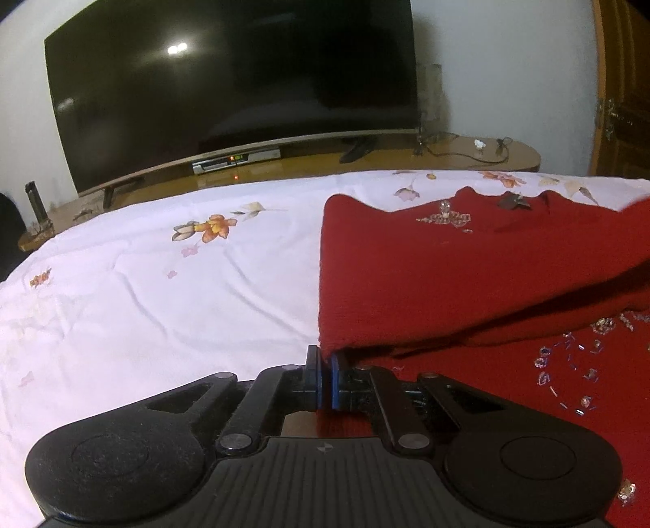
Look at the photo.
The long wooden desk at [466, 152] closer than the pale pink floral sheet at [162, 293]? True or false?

false

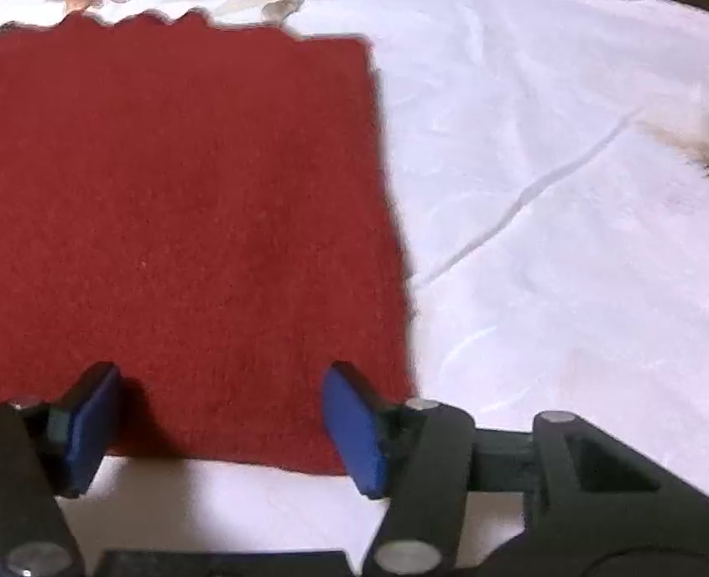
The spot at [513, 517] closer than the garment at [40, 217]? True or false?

true

